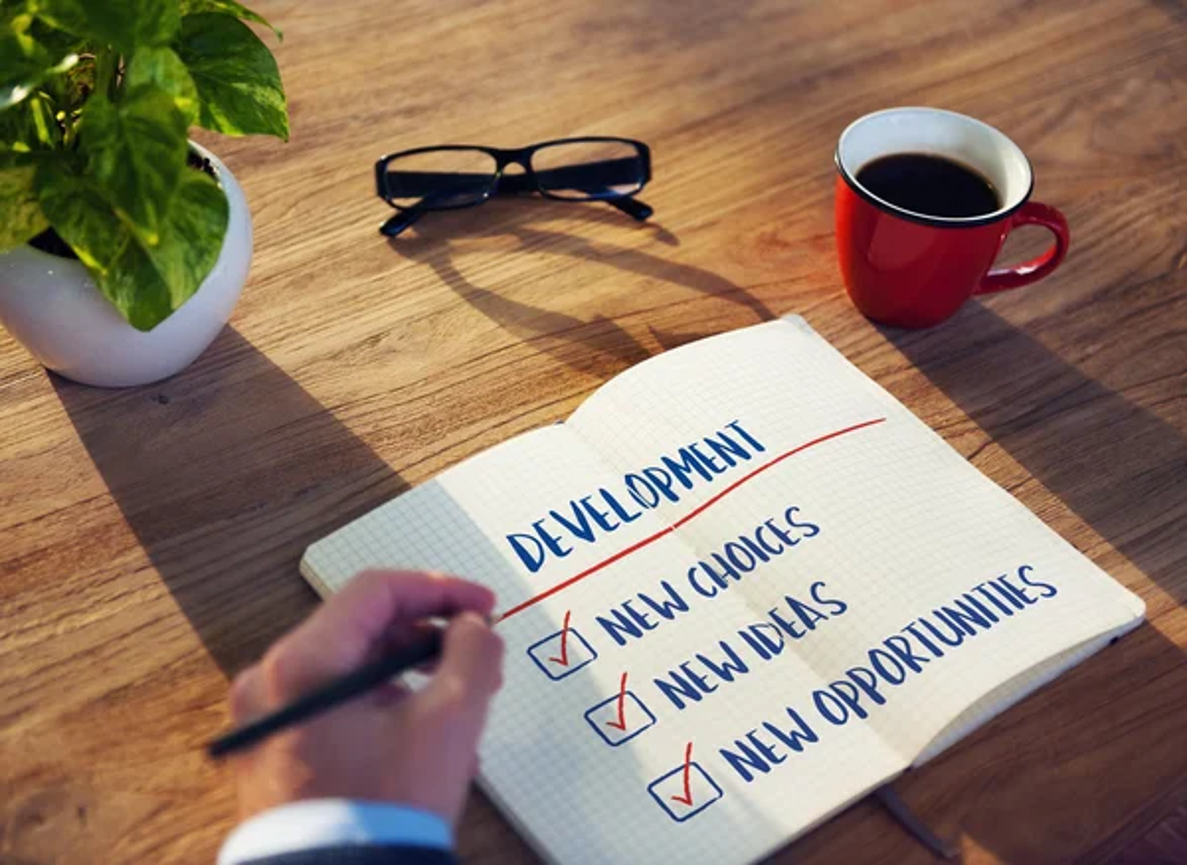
Looking at the red coffee mug located at [924, 242], how wide is it?
About 9.3 cm.

What's the length of the vector from the red coffee mug located at [924, 242] to the eyeglasses located at [489, 177]?
21.9 cm

Please check if the notebook page located at [865, 533]'s width goes beyond 30 cm.
No.

Is the black pen located at [329, 695] farther from the camera than the eyeglasses located at [489, 177], or is it the other way around?
It would be the eyeglasses.

If you measured straight from the notebook page located at [865, 533] to the black pen located at [329, 695] with a ruler, what would you get?
It comes to 25.6 cm.

Sanity check: how long is the eyeglasses located at [489, 177] really?
around 13.3 cm

